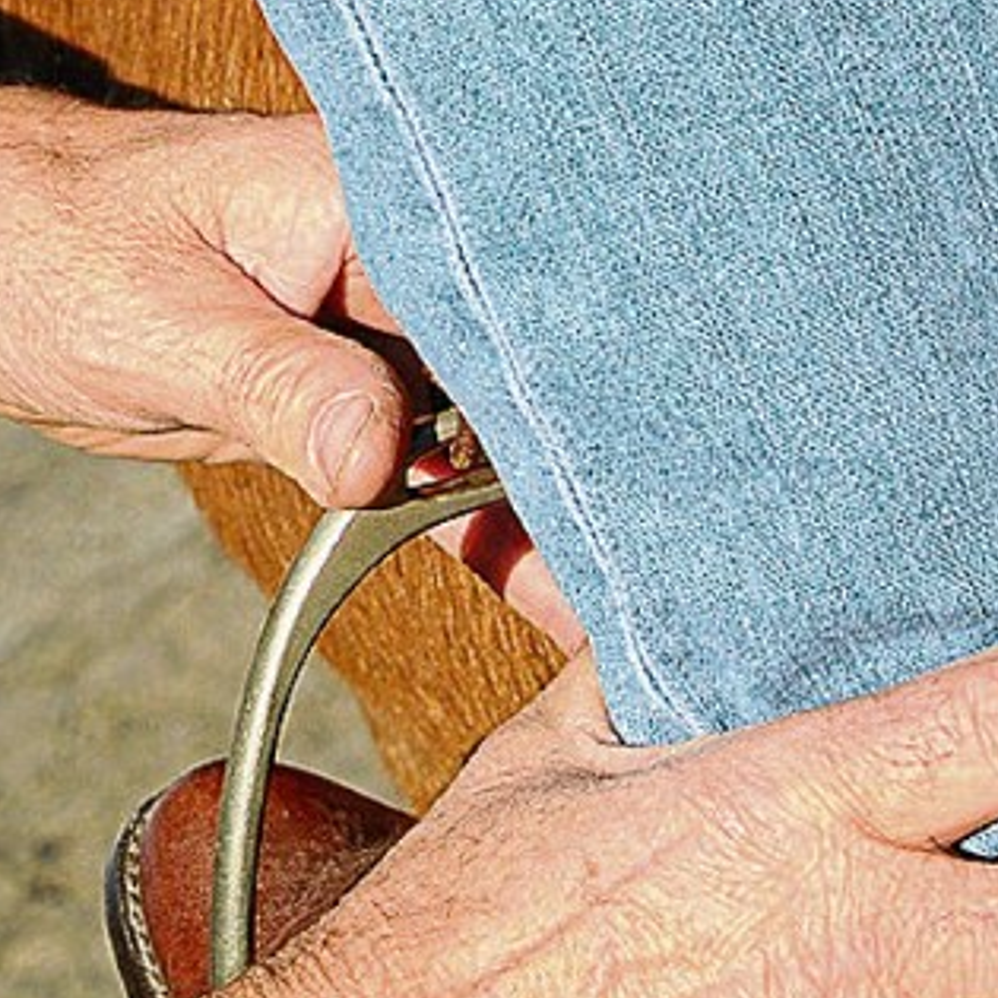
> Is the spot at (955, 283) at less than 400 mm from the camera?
No.
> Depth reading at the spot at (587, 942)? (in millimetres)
706 mm.
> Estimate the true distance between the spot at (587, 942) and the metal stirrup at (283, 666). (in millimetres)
78 mm.
